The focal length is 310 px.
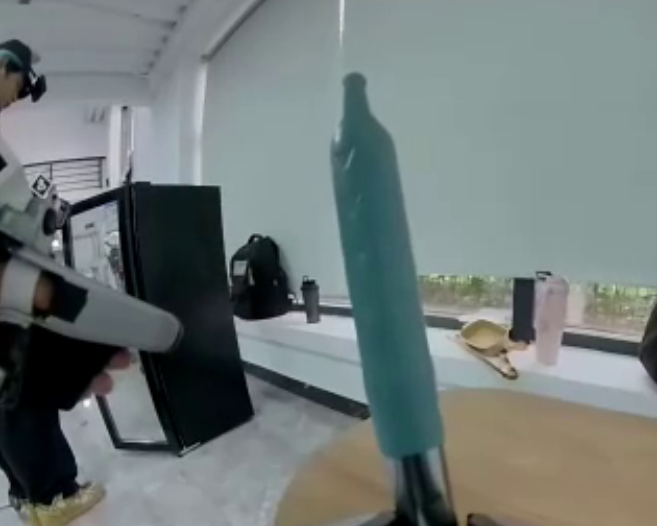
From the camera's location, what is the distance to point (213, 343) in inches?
53.98

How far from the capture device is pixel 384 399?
8.5cm

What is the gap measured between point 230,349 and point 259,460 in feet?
1.658

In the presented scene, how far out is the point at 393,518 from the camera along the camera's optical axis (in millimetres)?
76

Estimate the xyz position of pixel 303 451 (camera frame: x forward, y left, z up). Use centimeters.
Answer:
(111.0, 13.5, -71.3)

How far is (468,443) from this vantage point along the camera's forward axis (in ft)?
1.127

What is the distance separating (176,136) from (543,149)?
9.644 ft

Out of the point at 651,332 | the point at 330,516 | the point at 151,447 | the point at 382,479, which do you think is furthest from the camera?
the point at 151,447

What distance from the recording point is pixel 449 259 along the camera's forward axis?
1.117 metres

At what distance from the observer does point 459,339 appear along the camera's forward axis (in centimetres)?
98.7

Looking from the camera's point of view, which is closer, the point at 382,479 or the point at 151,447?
the point at 382,479

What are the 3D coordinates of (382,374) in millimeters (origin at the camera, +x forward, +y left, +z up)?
(87, -15, -32)

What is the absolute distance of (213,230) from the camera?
1410mm

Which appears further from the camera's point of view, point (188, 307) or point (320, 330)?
point (320, 330)

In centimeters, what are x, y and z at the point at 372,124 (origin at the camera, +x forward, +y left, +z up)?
(10.7, -1.2, 4.6)

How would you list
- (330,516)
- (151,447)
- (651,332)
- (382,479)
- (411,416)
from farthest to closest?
1. (151,447)
2. (651,332)
3. (382,479)
4. (330,516)
5. (411,416)

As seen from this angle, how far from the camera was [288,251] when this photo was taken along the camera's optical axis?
1.966 meters

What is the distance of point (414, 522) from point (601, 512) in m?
0.297

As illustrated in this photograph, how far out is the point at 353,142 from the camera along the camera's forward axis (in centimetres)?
10.6

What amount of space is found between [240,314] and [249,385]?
0.438 metres

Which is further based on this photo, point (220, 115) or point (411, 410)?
point (220, 115)

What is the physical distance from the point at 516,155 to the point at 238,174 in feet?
6.280

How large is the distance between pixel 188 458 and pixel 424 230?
134.2 cm
